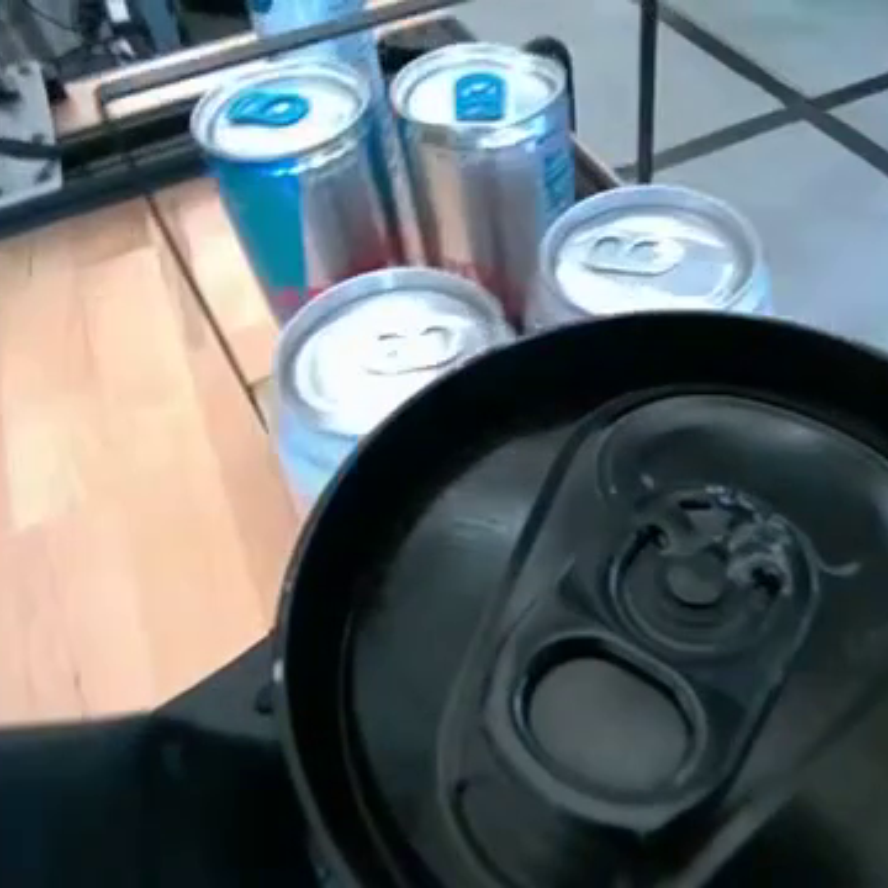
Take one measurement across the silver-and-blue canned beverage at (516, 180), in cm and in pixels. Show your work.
Real size ≈ 4.8 cm
Edge pixels: (416, 189), (573, 176)
Apparent size = √((573 − 416)² + (189 − 176)²) = 158 px
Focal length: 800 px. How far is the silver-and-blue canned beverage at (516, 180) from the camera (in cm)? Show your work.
Distance = focal length × real size / apparent size = 800 × 4.8 / 158 = 24.3 cm
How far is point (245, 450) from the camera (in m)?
0.387
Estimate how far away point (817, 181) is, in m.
1.787
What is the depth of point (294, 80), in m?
0.241
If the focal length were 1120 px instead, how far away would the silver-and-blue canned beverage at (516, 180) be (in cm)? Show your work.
Distance = focal length × real size / apparent size = 1120 × 4.8 / 158 = 34.0 cm
